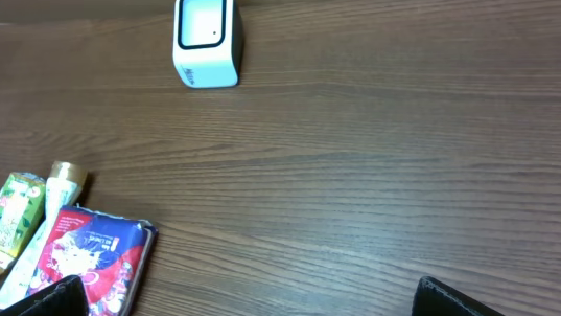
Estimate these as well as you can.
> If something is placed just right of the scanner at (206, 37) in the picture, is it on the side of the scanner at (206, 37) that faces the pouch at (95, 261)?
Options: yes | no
no
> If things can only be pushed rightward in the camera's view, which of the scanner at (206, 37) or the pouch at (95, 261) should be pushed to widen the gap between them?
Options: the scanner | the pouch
the scanner
